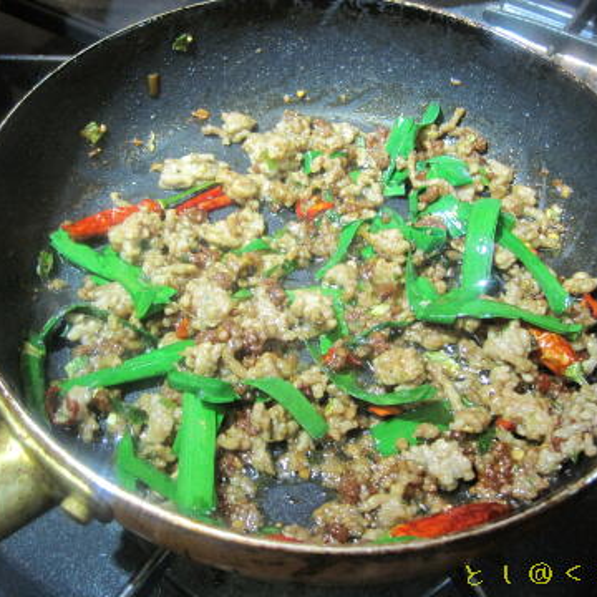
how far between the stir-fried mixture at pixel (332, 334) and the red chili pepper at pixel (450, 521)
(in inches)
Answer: Close to 3.1 in.
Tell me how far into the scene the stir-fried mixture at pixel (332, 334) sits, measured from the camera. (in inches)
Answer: Roughly 13.2 in.
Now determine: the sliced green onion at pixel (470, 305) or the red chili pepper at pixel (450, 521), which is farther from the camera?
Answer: The sliced green onion is the more distant one.
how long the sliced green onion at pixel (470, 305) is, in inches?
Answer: I'd put the sliced green onion at pixel (470, 305) at 2.4 in.
